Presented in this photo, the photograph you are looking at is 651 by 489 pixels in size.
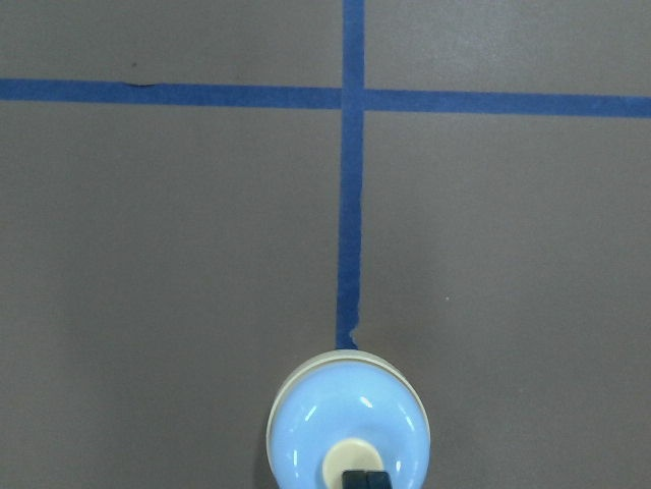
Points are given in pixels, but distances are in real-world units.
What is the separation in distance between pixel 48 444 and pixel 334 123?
18.2 cm

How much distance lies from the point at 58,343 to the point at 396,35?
198mm

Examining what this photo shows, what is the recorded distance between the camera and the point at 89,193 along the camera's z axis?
20.3 centimetres

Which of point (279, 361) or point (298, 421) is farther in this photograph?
point (279, 361)

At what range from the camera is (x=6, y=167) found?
0.204 meters

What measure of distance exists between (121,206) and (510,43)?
0.607 ft

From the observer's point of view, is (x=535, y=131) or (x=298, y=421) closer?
(x=298, y=421)

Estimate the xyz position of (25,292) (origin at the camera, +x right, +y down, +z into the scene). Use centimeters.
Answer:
(-12.8, 2.1, 20.0)

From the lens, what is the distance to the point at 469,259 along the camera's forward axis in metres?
0.202

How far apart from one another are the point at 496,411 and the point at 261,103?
0.166 meters

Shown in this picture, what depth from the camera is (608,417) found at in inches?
7.73

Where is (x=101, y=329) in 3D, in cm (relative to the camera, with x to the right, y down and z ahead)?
(-9.5, 3.7, 19.9)

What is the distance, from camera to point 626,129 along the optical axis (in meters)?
0.205

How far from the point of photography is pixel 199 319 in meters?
0.200

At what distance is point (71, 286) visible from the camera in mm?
201

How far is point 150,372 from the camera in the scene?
7.80 inches

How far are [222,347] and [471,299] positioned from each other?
0.354 ft

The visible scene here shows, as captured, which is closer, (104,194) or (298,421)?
(298,421)

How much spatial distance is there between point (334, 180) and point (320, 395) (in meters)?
0.090

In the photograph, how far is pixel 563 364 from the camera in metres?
0.198

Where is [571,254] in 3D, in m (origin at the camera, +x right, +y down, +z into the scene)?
(0.106, 0.005, 0.202)
